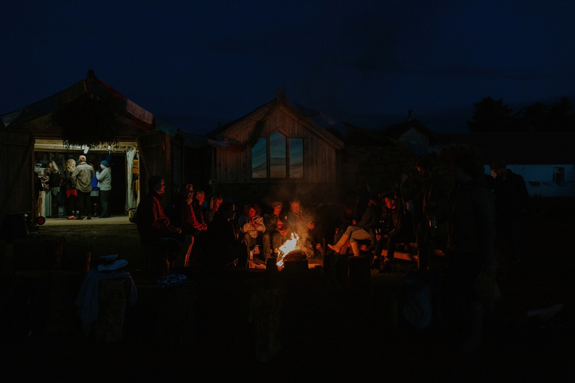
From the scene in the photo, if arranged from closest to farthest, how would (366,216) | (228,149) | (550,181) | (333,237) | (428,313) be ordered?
(428,313) → (366,216) → (333,237) → (228,149) → (550,181)

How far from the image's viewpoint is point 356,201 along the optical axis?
30.2 ft

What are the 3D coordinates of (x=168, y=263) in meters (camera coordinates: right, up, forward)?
(-1.92, -1.17, 6.94)

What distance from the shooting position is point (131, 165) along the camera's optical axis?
15.8 metres

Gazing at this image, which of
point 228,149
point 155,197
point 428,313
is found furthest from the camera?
point 228,149

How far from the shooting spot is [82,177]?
14422mm

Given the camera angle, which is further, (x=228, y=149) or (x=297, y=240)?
(x=228, y=149)

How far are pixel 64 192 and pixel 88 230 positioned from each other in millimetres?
4471

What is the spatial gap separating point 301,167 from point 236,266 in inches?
299

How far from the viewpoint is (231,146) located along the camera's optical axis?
1320cm

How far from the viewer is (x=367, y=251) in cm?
862

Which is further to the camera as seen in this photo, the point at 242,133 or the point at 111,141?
the point at 242,133

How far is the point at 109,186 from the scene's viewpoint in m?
15.2

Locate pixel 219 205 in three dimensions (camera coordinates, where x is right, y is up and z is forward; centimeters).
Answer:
(-110, -23, 695)

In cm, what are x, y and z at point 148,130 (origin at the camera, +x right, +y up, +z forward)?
(-380, 165, 1168)

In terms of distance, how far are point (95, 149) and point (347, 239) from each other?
1184cm

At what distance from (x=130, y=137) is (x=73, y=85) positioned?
8.90 ft

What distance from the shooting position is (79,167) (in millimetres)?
14445

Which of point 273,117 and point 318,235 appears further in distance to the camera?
point 273,117

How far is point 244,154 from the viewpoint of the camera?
13.5m

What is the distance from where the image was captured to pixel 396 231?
7922 millimetres

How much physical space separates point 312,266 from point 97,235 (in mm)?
6146

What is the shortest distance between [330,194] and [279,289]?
403 inches
